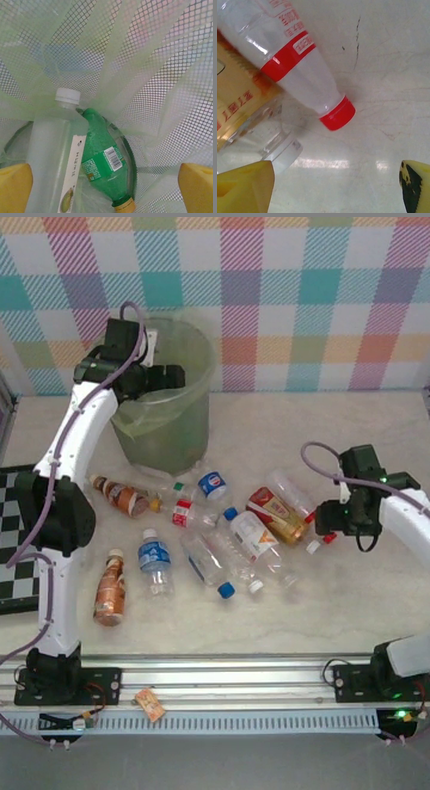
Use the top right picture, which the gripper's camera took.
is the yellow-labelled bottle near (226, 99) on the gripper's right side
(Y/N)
N.
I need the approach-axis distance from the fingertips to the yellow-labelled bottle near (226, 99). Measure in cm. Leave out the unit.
3.8
